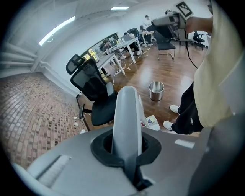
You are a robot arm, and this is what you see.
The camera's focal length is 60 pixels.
distance from camera to the spot at pixel x=124, y=75? (Unit: centimetres) Along the camera's viewing axis, the spot at pixel x=124, y=75 is 179 cm out.
For this image, determine the depth of the spot at pixel x=173, y=120. (Unit: centimetres) The camera sees the spot at pixel x=173, y=120 at a depth of 71 cm.
Which is closer to where the photo was taken from, the spot at pixel x=134, y=51 or the spot at pixel x=88, y=90? Looking at the spot at pixel x=134, y=51 and the spot at pixel x=88, y=90, what sits nearer the lens is the spot at pixel x=88, y=90.
How much farther into the scene does the spot at pixel x=80, y=93 lie than the spot at pixel x=117, y=75? (Unit: centimetres) The spot at pixel x=80, y=93 sits deeper in the scene than the spot at pixel x=117, y=75, by 67 cm.
The spot at pixel x=151, y=121 is how far from the camera? (Unit: centimetres) The range from the camera to the spot at pixel x=151, y=121 is 84 cm.
